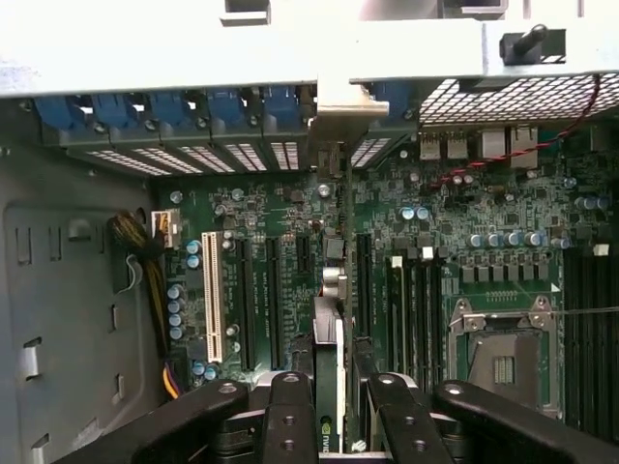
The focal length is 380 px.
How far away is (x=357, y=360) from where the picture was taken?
5.14 inches

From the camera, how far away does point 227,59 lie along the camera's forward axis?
0.353ft

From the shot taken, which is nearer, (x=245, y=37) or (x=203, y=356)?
(x=245, y=37)

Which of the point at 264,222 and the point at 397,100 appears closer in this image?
the point at 397,100

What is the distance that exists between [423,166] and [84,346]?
0.726ft

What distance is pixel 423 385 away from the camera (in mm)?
259

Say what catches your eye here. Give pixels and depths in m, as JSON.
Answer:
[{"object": "motherboard", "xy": [290, 251], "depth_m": 0.258}, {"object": "gpu", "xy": [329, 388], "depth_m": 0.133}]

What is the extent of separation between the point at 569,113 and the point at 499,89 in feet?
0.36

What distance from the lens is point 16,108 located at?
0.449ft

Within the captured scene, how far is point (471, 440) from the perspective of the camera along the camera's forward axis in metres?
0.10

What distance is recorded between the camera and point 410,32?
0.11 metres

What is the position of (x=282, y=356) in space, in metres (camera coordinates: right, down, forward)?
(-0.017, 0.081, 0.258)

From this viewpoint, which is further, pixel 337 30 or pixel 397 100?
pixel 397 100

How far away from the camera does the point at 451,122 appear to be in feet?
0.71

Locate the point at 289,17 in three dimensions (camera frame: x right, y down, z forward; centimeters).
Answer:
(-1.3, -15.6, 26.9)

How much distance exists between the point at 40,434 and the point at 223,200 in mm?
158

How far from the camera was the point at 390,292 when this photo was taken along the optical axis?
25.9cm

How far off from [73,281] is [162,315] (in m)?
0.09
